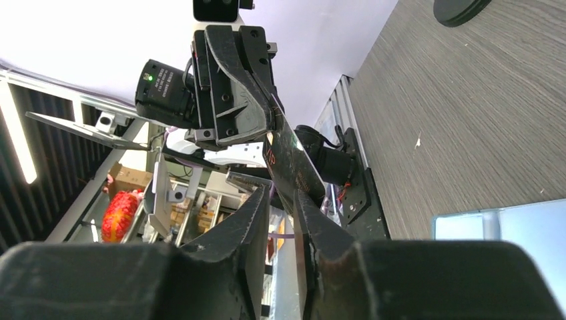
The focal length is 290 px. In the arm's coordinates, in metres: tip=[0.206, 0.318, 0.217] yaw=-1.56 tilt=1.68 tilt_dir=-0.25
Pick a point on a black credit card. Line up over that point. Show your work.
Black credit card: pixel (294, 173)
Going straight down, the gripper lands at: (561, 283)
Offset right in the picture: about 0.006 m (as if seen from straight overhead; perspective puts the point's pixel left of the landing spot)
Offset up in the picture: about 0.015 m
Picture right, in the arm's axes = (cos(yaw), sin(yaw)) = (cos(-1.56), sin(-1.56)) = (0.011, -1.000)
Picture up, in the arm's axes = (-sin(yaw), cos(yaw)) = (1.000, 0.011)
Move = offset right * picture right + offset up * picture up = 0.006 * (0.011, -1.000) + 0.015 * (1.000, 0.011) = (0.015, -0.006) m
New position = tip + move = (0.206, 0.318) + (0.015, -0.006) = (0.221, 0.312) m
Length of the move = sqrt(0.015^2 + (-0.006)^2) = 0.016 m
Lined up already (within 0.02 m)? 0.016 < 0.02, so yes
